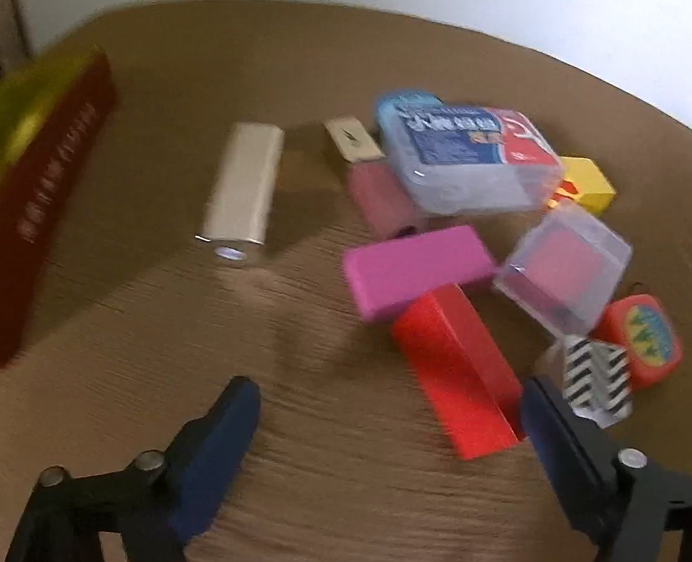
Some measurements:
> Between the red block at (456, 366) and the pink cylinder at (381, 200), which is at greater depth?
the pink cylinder
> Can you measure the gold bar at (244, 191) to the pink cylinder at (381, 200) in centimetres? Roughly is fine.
6 centimeters
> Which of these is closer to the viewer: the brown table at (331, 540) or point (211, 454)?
point (211, 454)
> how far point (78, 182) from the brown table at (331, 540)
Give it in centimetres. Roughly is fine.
24 centimeters
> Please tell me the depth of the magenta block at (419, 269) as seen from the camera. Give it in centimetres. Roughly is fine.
15 centimeters
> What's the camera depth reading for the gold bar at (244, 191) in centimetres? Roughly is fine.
17 centimeters
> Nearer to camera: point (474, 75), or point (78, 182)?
point (78, 182)
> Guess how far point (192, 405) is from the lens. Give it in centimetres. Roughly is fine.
13 centimeters
